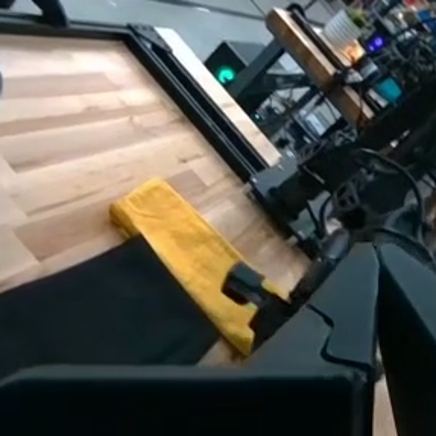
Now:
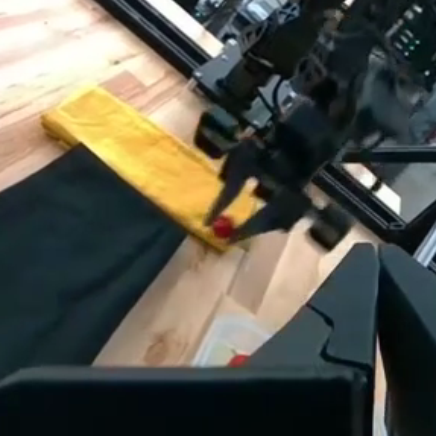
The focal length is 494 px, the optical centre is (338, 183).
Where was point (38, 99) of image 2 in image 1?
[111, 187]
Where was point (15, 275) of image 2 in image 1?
[55, 355]
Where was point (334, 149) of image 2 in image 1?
hidden
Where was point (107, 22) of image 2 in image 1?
[182, 123]
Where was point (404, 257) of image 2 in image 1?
on the gripper
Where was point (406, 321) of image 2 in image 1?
on the gripper
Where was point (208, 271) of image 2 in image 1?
hidden
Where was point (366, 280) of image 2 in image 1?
on the gripper
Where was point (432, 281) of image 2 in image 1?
on the gripper
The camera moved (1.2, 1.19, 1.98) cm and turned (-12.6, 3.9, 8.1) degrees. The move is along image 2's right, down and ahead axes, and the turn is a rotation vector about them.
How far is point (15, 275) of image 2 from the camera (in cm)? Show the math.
Same point in image 1: (55, 355)
Lens distortion: small
With the camera's turn undone = (55, 355) rotated by (12.6, -3.9, -8.1) degrees = (47, 284)
Shift in x = 47 − 15 = 32 px
Pixels from centre = 47 − 338 = -291 px
Depth = (focal length × move right − pixels from centre × move ahead) / shift = (494 × 1.2 − (-291) × 1.98) / 32 = (592.8 − (-576.18)) / 32 = 1168.98 / 32 = 36.5 cm
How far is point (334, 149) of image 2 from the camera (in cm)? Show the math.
Same point in image 1: hidden, so can't triangulate
Depth ≈ 48.9 cm
